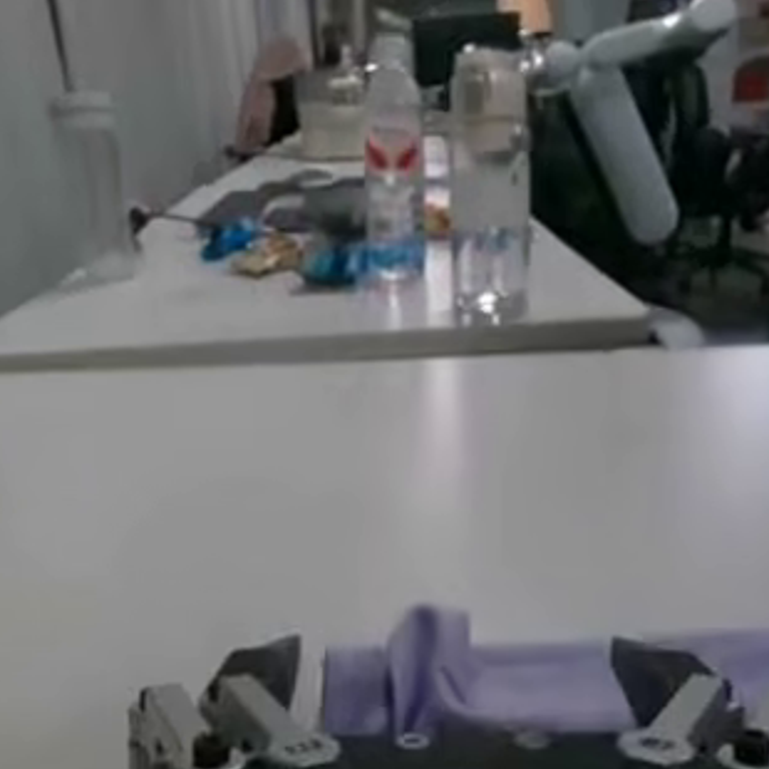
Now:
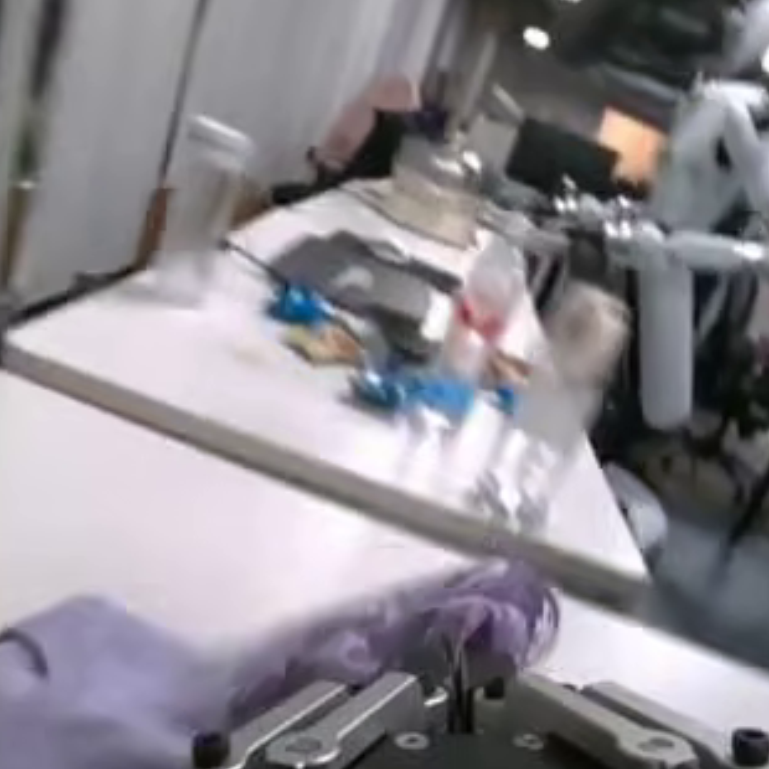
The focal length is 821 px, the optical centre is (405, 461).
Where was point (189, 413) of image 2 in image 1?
[144, 349]
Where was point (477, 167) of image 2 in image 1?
[373, 69]
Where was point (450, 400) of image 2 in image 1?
[405, 257]
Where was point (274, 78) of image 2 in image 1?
[158, 90]
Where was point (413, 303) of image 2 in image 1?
[349, 204]
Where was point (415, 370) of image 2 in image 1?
[359, 243]
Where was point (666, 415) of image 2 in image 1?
[655, 228]
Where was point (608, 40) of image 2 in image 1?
out of view
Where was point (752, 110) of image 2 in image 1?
out of view
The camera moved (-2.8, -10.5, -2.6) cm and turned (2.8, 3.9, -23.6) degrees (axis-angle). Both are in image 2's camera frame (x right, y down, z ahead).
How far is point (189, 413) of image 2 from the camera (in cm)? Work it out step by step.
Match in image 1: (144, 349)
Lens distortion: small
Without the rotation = (144, 349) rotated by (-2.8, -3.9, 23.6) degrees = (145, 279)
Shift in y = 279 - 413 = -134 px
Pixels from centre = 279 - 461 = -182 px
Depth = (focal length * move down - pixels from centre * move ahead) / shift = (821 * (-10.5) - (-182) * (-2.6)) / (-134) = (-8620.5 - 473.2) / (-134) = -9093.7 / (-134) = 67.9 cm
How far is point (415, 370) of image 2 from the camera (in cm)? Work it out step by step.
Match in image 1: (359, 243)
Lens distortion: small
Without the rotation = (359, 243) rotated by (-2.8, -3.9, 23.6) degrees = (388, 272)
Shift in y = 272 - 370 = -98 px
Pixels from centre = 272 - 461 = -189 px
Depth = (focal length * move down - pixels from centre * move ahead) / shift = (821 * (-10.5) - (-189) * (-2.6)) / (-98) = (-8620.5 - 491.4) / (-98) = -9111.9 / (-98) = 93.0 cm
